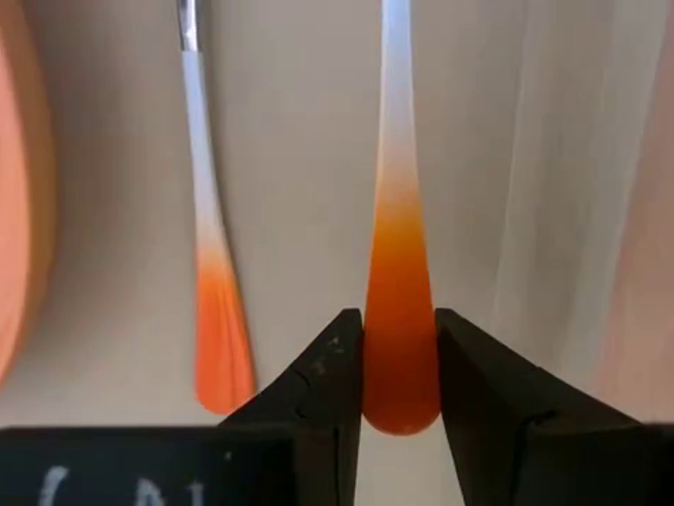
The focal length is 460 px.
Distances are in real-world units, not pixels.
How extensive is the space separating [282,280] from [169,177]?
45mm

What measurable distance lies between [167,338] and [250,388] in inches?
1.27

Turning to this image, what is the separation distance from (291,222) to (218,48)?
0.051 m

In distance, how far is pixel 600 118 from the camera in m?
0.115

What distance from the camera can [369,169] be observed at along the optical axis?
12.5 cm

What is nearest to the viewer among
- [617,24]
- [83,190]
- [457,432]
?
[457,432]

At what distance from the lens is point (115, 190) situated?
140 millimetres

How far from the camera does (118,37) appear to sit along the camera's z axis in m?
0.127

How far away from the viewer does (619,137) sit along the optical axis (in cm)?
11.6

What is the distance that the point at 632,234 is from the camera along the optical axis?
0.123 metres

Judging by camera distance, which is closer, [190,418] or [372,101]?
[372,101]

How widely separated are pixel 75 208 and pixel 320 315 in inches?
3.29

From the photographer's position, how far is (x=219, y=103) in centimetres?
12.8

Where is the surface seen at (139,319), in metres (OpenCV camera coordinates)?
(-0.065, 0.022, 0.153)

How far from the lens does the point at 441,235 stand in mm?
127

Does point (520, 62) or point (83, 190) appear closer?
point (520, 62)

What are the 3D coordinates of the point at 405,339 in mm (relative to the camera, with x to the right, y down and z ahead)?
(14, 18, 94)

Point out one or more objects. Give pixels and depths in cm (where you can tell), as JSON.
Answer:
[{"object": "fork", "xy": [218, 309], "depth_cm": 14.3}, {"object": "spoon", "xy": [396, 167]}]
